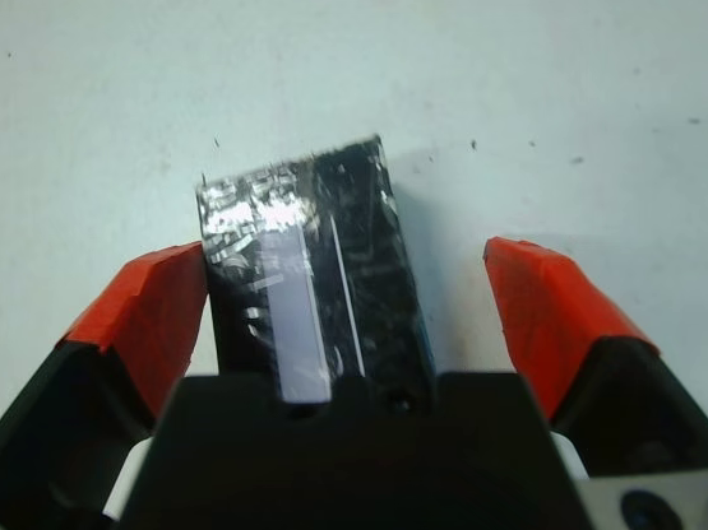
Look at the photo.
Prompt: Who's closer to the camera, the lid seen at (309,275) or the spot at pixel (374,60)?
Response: lid seen at (309,275)

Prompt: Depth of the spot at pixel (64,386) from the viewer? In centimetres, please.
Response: 6.5

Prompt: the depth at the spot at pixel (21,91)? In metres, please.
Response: 0.172

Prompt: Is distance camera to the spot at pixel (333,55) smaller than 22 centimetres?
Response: Yes.

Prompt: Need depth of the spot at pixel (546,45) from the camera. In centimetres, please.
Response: 13.4

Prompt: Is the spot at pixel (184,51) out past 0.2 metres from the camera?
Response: No.

